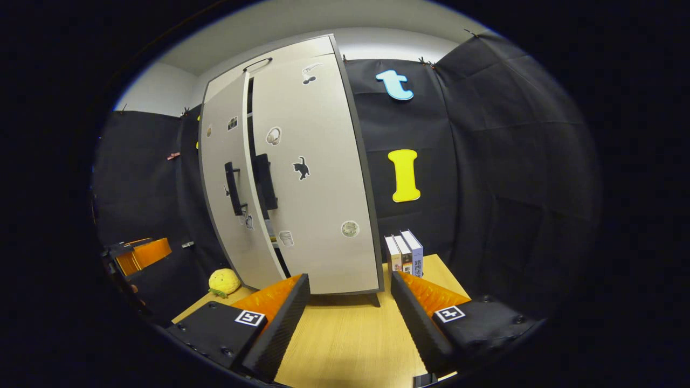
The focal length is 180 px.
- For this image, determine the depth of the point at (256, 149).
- 0.373 metres
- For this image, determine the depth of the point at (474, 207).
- 0.782 metres
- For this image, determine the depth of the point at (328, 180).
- 0.392 metres
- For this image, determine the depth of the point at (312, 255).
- 0.427 metres
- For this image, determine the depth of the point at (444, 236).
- 0.952 metres
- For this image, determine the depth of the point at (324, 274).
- 0.440 metres
